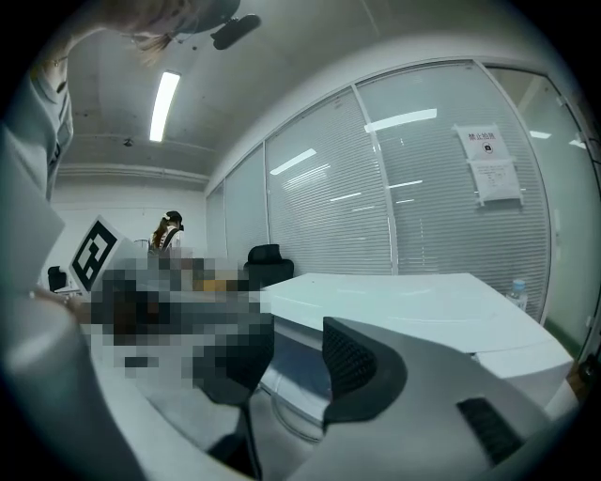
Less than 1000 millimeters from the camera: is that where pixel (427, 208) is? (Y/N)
Y
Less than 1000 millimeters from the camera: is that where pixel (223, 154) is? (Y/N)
N
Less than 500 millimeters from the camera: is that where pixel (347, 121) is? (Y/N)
N
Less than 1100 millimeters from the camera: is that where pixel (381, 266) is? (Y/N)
Y
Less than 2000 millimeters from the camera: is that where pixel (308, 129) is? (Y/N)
Y
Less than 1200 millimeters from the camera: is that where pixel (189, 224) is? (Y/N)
N
